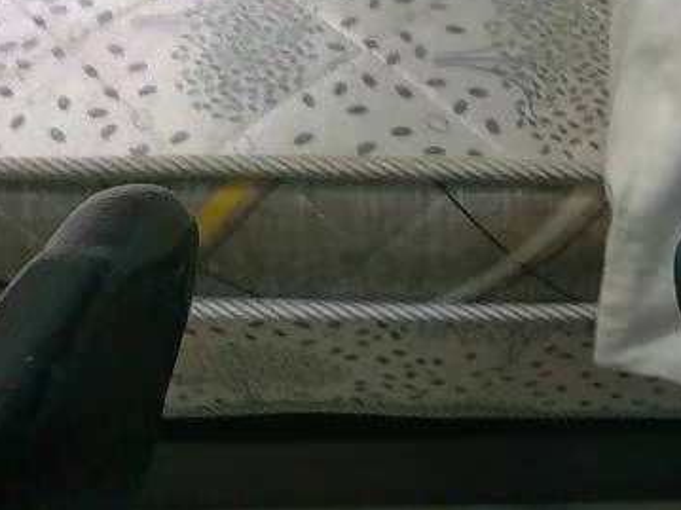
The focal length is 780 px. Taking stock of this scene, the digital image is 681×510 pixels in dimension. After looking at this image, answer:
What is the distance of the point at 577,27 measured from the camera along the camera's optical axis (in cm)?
36.4

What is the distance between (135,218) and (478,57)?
29.4 cm

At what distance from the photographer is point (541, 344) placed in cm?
39.8

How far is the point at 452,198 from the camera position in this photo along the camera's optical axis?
325 mm

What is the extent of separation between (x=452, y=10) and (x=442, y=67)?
1.59 inches

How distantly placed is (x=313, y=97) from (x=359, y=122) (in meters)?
0.026

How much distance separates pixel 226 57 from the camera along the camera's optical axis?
0.366 metres

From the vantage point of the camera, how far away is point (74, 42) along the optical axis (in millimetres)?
381

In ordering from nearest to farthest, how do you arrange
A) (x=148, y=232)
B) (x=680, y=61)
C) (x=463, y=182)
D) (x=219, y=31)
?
(x=148, y=232), (x=680, y=61), (x=463, y=182), (x=219, y=31)

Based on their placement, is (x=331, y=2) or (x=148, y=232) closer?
(x=148, y=232)

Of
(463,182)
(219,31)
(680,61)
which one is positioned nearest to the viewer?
(680,61)

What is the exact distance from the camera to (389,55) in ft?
1.181

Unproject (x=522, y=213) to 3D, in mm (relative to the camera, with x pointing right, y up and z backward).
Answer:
(78, 18, -325)

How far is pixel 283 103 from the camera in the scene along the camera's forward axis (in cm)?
34.9

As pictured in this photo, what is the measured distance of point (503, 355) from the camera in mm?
411

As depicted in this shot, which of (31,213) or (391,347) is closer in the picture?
(31,213)

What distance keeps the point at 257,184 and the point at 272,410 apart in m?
0.194

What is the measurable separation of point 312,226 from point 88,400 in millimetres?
267

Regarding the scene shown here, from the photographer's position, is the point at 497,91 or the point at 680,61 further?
the point at 497,91

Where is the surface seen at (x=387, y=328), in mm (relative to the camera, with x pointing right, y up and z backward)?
(25, -36, -383)

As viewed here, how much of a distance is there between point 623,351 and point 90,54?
0.906ft

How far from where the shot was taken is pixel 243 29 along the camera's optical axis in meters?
0.376

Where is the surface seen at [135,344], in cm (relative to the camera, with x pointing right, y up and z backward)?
(-2.0, -0.9, -8.1)
